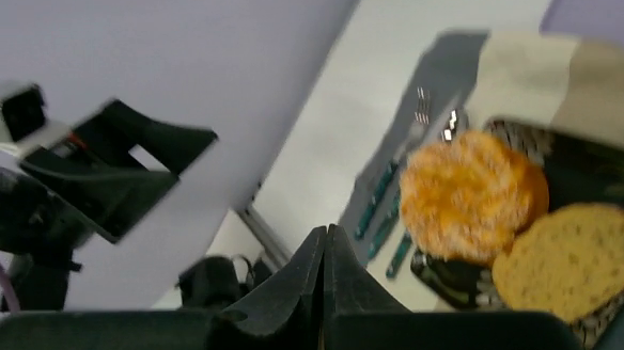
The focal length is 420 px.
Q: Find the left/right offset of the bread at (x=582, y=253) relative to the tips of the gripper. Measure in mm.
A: 181 millimetres right
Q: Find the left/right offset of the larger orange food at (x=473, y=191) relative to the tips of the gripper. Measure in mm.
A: 115 millimetres right
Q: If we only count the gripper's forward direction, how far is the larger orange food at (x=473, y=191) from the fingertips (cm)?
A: 13.9 centimetres
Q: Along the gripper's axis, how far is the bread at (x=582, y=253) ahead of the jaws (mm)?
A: 74 millimetres
